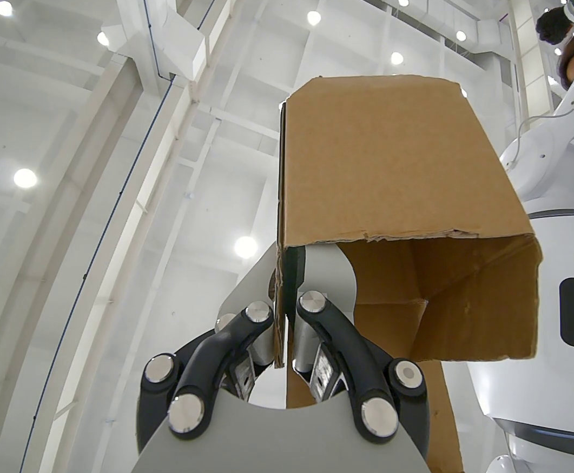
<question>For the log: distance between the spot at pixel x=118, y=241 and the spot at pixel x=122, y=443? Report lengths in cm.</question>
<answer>235 centimeters</answer>
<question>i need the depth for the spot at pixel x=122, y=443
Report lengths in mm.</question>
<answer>2900 millimeters</answer>
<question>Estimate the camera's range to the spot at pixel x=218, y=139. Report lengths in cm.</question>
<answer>368 centimeters</answer>
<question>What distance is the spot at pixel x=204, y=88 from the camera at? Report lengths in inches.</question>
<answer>138 inches</answer>
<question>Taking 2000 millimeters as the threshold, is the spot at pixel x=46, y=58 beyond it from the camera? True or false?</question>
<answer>True</answer>
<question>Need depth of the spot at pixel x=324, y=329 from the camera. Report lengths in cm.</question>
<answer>8 centimeters</answer>
